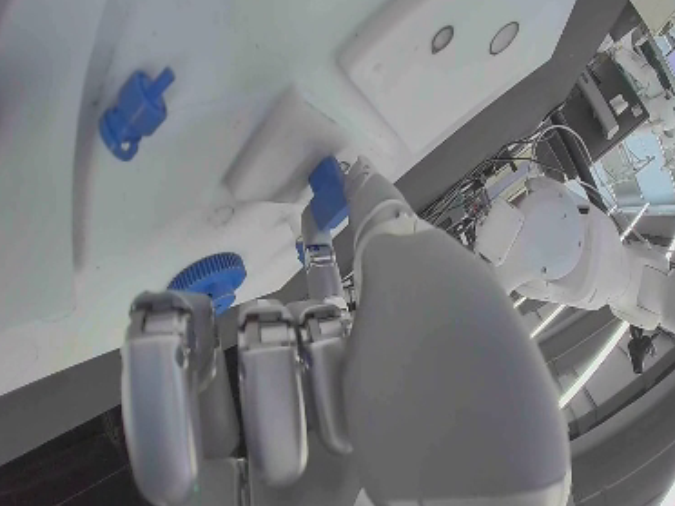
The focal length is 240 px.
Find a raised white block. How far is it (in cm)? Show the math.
Pixel: (289, 147)
Edge pixels: (235, 201), (321, 112)
Apparent size = √((321 − 235)² + (201 − 112)²) = 124 px
Actual size ≈ 5.2 cm
Depth = focal length × actual size / apparent size = 240 × 5.2 / 124 = 10.1 cm
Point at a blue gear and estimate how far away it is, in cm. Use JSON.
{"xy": [211, 280], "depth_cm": 13.9}
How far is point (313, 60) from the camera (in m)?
0.075
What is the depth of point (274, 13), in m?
0.051
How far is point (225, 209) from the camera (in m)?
0.115
